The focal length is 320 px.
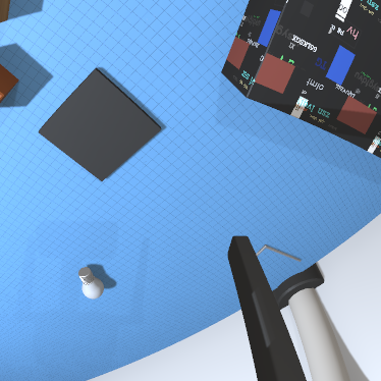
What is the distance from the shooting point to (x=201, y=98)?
27.7 cm

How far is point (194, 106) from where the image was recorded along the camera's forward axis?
0.280 meters

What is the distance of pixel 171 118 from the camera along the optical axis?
284 millimetres

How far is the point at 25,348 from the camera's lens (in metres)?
0.507

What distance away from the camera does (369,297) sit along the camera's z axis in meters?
0.397

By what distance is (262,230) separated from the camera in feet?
1.289

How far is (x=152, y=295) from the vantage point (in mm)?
439

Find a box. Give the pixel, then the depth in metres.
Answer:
(355, 38), 0.197 metres

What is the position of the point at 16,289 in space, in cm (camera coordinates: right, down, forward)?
(-24.7, 14.7, 39.4)

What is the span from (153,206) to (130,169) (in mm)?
53

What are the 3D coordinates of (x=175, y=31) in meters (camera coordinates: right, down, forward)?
(-0.008, -0.130, 0.237)

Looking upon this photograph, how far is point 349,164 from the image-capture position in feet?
1.162

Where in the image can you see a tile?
(99, 125)
